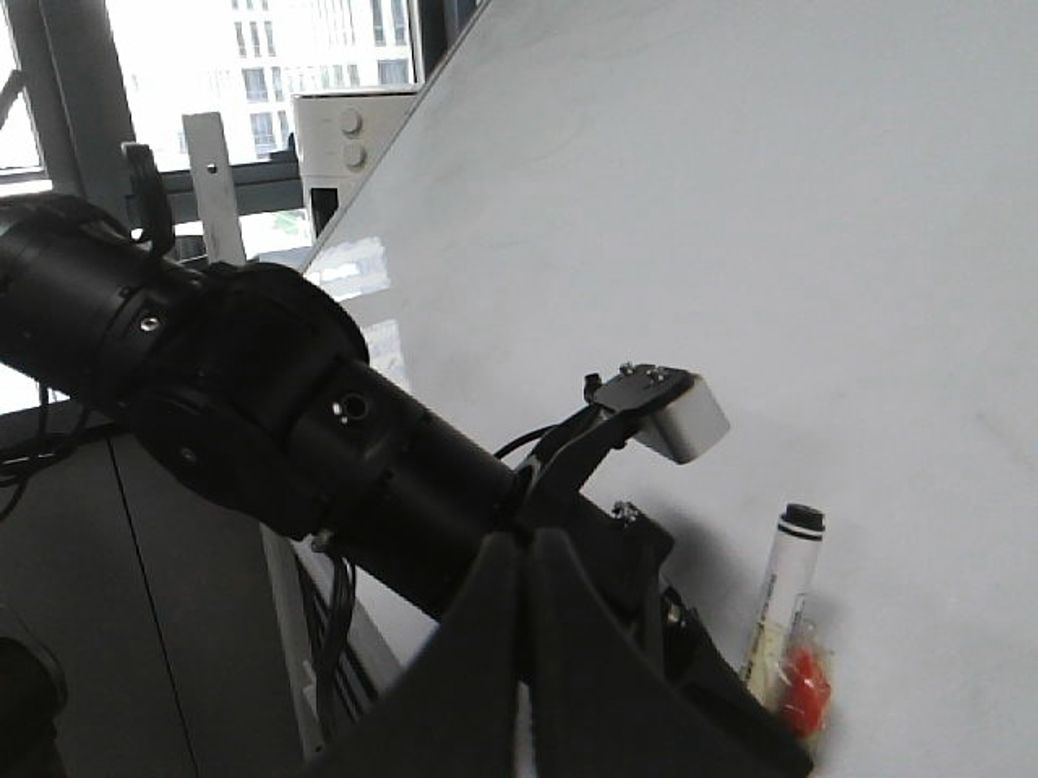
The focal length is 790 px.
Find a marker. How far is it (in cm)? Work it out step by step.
Pixel: (802, 525)
Endpoints: (757, 699), (806, 506)
Size in the image = √((806 − 757)² + (699 − 506)²) = 199 px
Physical size ≈ 7.3 cm
Distance from the camera = focal length × physical size ÷ size in the image = 790 × 7.3 ÷ 199 = 29.0 cm
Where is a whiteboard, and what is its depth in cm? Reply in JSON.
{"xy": [772, 198], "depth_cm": 44.5}
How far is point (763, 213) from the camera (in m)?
0.45
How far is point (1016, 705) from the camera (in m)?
0.26
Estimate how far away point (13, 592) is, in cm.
93.2
